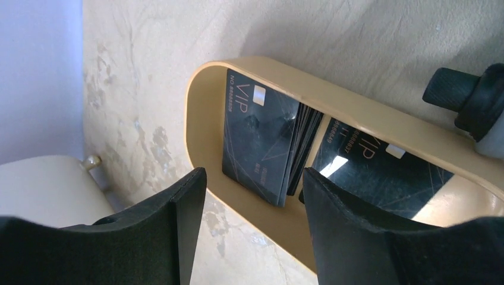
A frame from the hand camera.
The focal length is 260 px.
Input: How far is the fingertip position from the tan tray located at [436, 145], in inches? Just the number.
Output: 3.5
